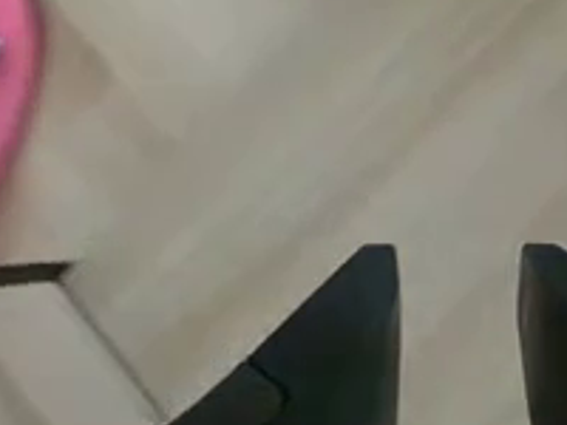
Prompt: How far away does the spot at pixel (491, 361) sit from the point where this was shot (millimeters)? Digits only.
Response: 317

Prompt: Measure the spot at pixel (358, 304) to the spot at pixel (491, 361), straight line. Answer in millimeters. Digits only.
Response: 242

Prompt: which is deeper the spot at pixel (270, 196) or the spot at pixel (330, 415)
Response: spot at pixel (270, 196)

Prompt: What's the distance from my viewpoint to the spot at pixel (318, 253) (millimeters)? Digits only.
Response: 342

